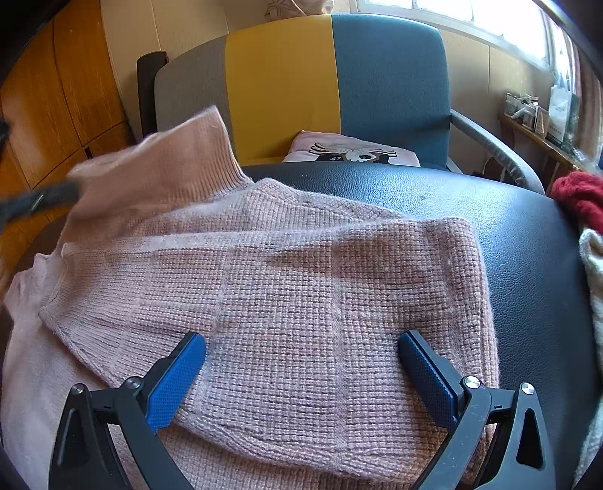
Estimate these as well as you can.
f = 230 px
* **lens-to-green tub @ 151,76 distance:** not in the image
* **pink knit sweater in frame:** true
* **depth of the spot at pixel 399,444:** 0.071 m
